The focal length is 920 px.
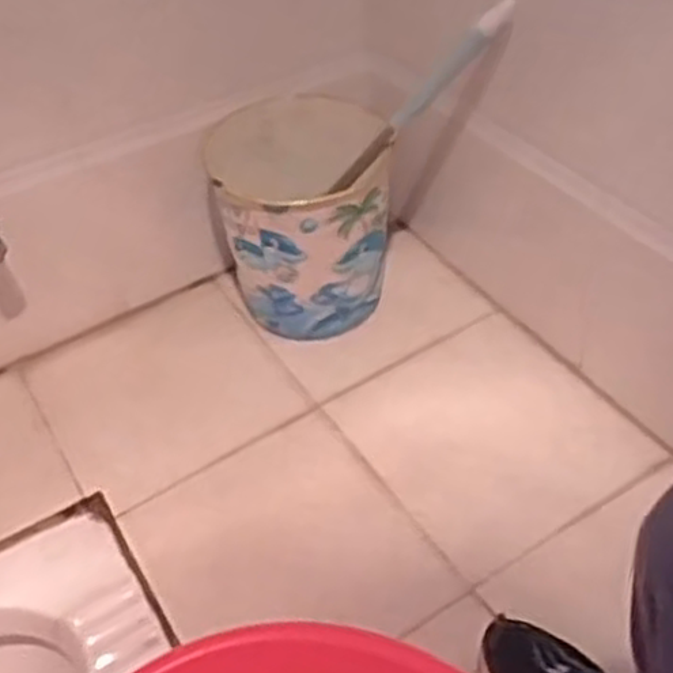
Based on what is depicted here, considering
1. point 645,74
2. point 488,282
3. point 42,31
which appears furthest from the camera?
point 488,282

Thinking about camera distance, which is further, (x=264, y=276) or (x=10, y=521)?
(x=264, y=276)

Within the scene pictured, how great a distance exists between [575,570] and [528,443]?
0.19m

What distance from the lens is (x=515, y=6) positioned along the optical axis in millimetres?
1077

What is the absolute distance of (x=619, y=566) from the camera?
1040mm

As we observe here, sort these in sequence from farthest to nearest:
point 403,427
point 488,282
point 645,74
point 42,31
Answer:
point 488,282 > point 403,427 > point 42,31 > point 645,74

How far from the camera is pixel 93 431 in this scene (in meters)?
1.23

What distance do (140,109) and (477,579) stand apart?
2.434ft

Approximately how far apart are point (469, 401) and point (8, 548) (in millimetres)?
597

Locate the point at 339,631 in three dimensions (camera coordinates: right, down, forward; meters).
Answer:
(0.002, 0.253, 0.847)

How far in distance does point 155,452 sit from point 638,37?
0.76 meters

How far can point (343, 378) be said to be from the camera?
4.267 feet

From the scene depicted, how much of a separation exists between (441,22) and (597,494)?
0.62 metres

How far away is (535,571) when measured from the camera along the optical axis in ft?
3.45

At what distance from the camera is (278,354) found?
1339 mm

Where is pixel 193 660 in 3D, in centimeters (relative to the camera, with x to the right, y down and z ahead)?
(-12.4, 27.4, 83.6)

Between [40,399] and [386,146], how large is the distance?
22.82 inches

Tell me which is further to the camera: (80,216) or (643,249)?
(80,216)

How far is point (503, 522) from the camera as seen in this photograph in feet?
3.65

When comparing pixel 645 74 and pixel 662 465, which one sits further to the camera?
pixel 662 465

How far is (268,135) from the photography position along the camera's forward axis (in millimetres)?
1307

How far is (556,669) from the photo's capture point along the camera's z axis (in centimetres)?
90.8

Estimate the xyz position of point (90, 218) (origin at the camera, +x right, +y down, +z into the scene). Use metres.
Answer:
(-0.351, -0.170, 1.296)
